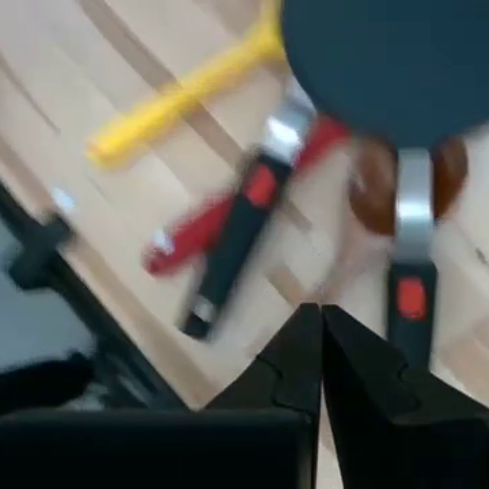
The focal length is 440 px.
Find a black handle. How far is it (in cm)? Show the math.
Pixel: (412, 277)
Opposite edges: (387, 312), (434, 315)
Span in the image = √((434 − 387)² + (315 − 312)²) = 47 px
Real span ≈ 2.4 cm
Distance = focal length × real span / span in the image = 440 × 2.4 / 47 = 22.5 cm
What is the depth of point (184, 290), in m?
0.289
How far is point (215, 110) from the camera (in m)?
0.278
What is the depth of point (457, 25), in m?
0.192
